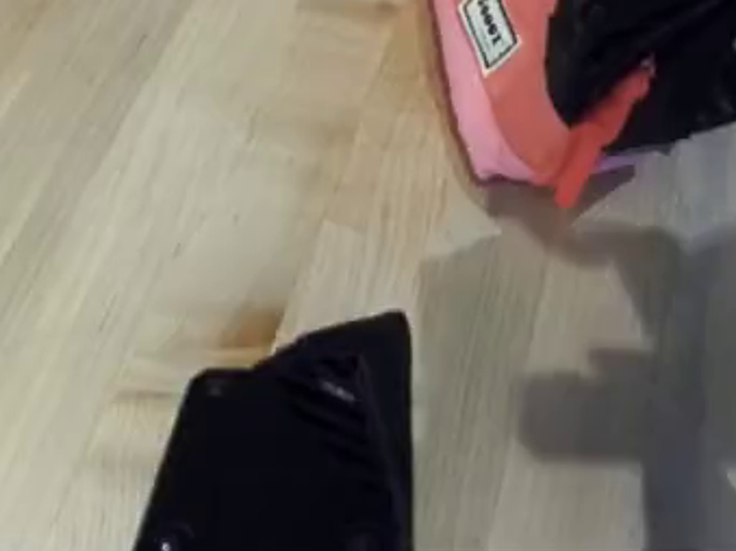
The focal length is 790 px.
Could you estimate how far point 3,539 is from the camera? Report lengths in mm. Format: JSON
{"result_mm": 256}
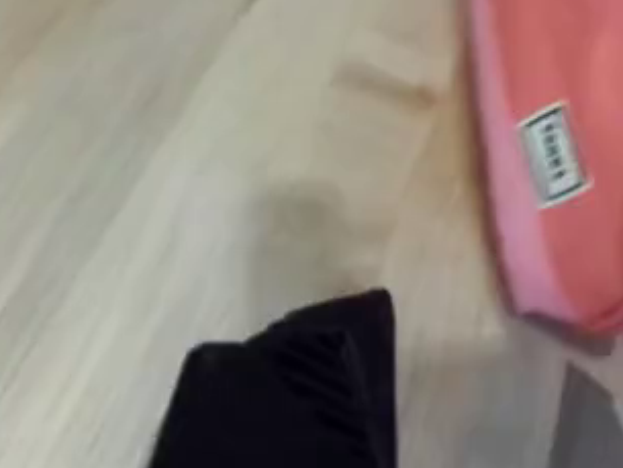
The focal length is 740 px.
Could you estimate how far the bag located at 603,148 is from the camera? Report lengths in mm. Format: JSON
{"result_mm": 261}
